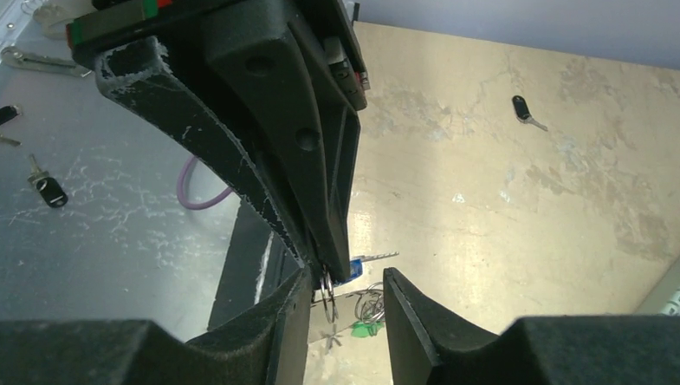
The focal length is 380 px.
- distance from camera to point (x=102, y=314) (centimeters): 42.0
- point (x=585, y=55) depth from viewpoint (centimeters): 68.8
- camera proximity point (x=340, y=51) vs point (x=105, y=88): point (x=105, y=88)
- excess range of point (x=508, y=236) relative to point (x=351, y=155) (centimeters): 32.1
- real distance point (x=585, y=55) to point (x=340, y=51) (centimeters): 74.7
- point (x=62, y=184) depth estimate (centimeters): 48.8
